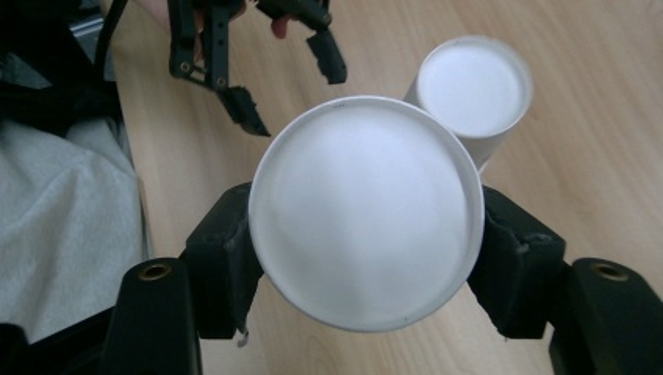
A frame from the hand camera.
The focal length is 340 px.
Input: depth from camera for the held cup
Output: 3.1 in
Input: Would you mind estimating how wide the held cup is?
Output: 2.1 in
Input: Can you estimate how far the held cup at (368, 205) is from the light grey cloth at (63, 227)?
Output: 13.1 in
